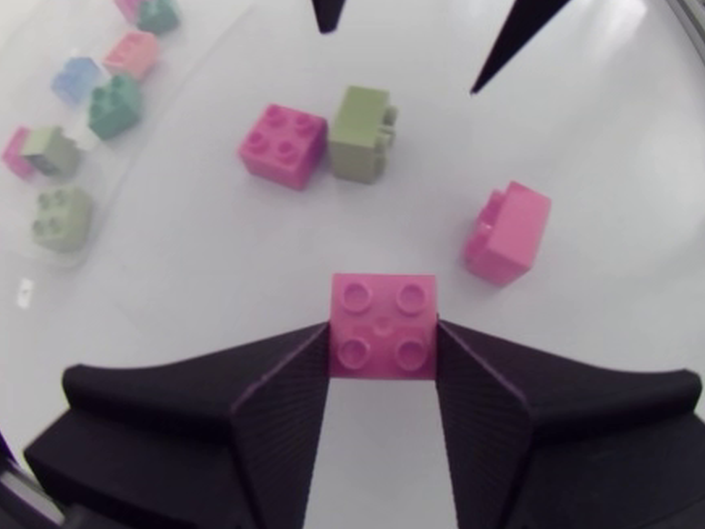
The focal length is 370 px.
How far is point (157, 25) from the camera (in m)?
0.21
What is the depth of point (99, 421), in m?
0.04
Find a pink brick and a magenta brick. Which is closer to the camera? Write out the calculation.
Pink brick: pixel (384, 303), depth ~ 10.2 cm
Magenta brick: pixel (283, 146), depth ~ 15.3 cm
Comparison: 10.2 < 15.3
Answer: pink brick
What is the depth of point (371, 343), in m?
0.10
